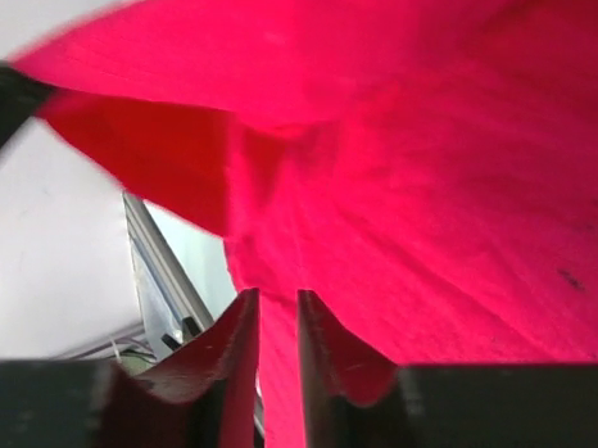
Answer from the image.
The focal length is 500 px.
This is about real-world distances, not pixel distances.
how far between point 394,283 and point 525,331 2.3 in
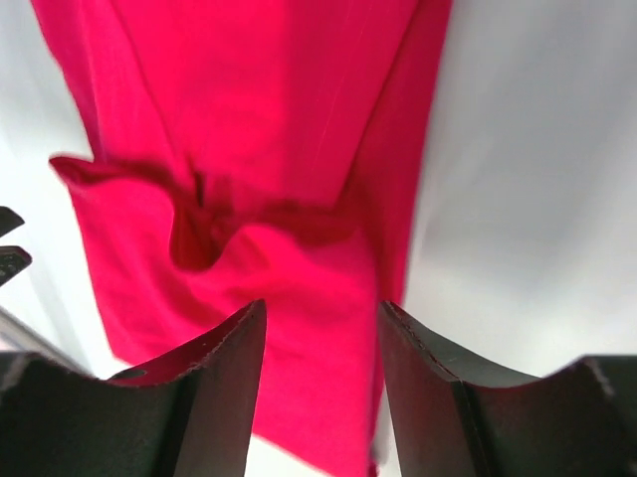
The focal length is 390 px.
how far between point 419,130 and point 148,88 5.6 in
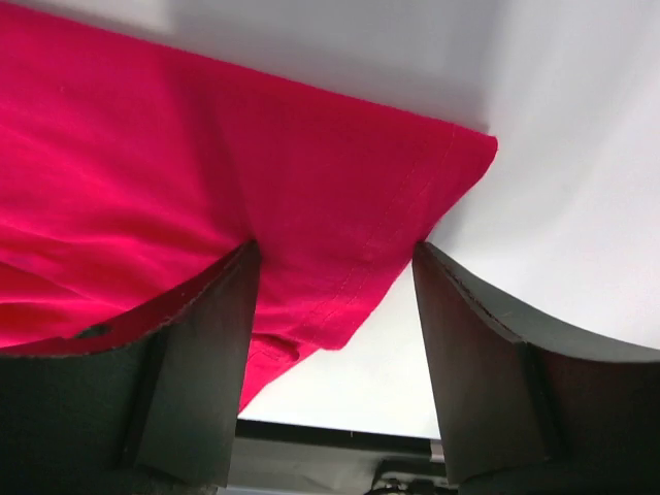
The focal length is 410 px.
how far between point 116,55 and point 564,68 5.0 in
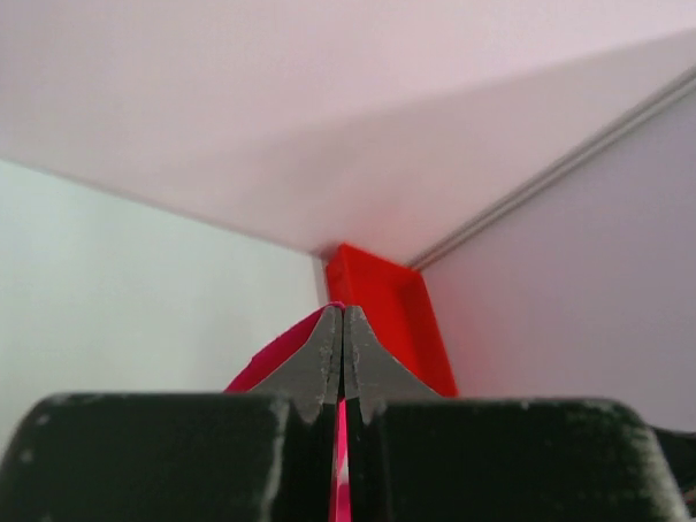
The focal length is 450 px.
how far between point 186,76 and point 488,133 20.5 in
